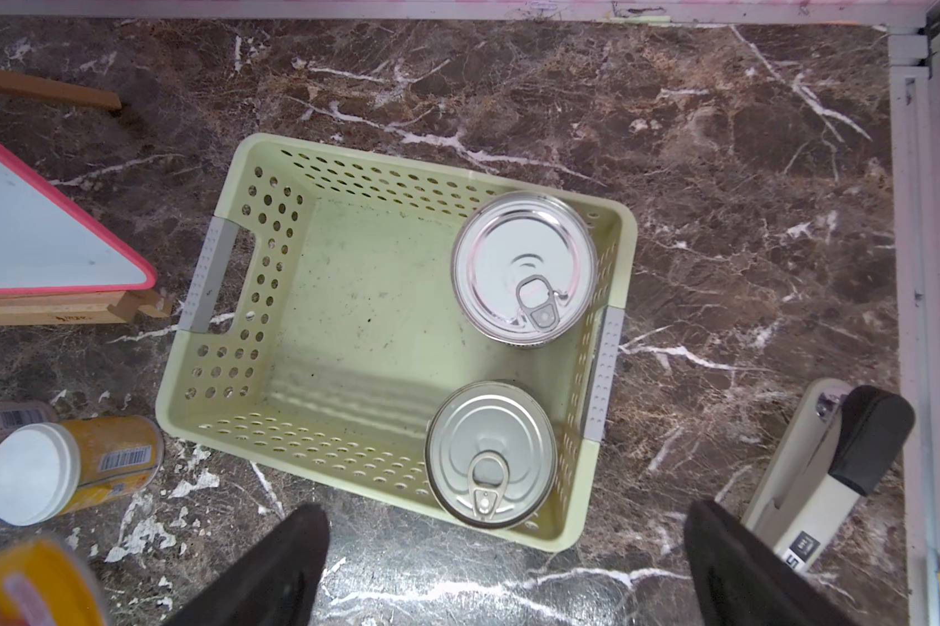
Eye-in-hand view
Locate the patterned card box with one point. not in the image
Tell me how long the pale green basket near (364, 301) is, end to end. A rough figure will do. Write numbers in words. thirty centimetres
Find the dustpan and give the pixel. no dustpan visible
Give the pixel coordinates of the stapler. (821, 480)
